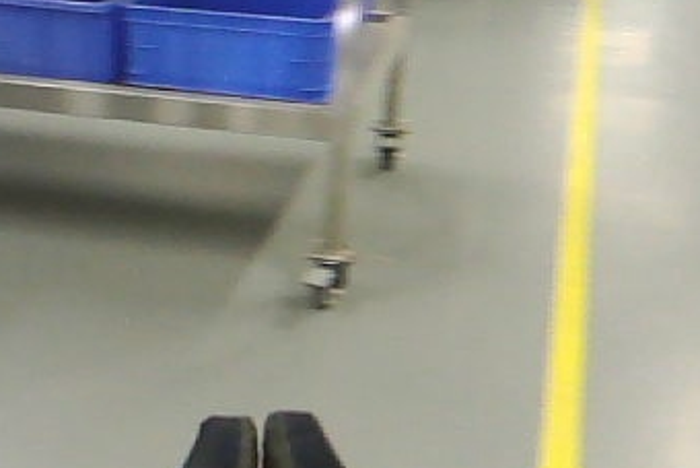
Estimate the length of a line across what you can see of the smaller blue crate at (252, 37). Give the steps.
True span ≈ 40.8 cm
Edges: (129, 28), (334, 43)
Apparent span = sqrt((334 - 129)^2 + (43 - 28)^2) = 206 px
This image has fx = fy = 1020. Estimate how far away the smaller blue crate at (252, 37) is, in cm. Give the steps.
Depth = focal length * true span / apparent span = 1020 * 40.8 / 206 = 202.0 cm
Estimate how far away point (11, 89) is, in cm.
205.1
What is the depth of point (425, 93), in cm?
316.7
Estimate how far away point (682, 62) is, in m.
3.487
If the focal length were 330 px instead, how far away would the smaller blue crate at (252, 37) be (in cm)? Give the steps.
Depth = focal length * true span / apparent span = 330 * 40.8 / 206 = 65.4 cm
